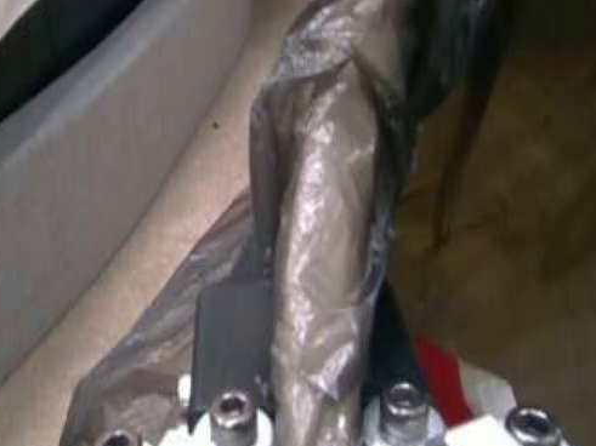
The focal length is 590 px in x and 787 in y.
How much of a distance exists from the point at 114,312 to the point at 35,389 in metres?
0.112

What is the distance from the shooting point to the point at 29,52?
24.43 inches

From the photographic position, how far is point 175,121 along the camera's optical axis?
2.880ft

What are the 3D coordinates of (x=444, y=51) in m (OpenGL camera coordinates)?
(0.031, 0.028, -0.132)

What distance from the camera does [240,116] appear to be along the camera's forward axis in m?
0.974

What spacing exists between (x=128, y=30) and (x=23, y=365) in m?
0.344

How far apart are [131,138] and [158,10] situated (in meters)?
0.150

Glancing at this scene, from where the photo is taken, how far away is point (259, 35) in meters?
1.175

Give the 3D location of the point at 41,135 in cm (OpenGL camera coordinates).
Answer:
(-27.2, 7.1, -60.9)

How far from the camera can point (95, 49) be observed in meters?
0.718

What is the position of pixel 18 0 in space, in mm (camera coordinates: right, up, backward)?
(-262, 158, -537)

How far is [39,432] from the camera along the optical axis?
1.839ft

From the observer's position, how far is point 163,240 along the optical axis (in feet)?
2.514

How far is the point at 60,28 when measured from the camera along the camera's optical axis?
666mm

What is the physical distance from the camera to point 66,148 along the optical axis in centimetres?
64.5

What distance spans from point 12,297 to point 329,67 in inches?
22.81

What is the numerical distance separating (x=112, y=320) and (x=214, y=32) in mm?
460

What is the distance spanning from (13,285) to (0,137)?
118mm
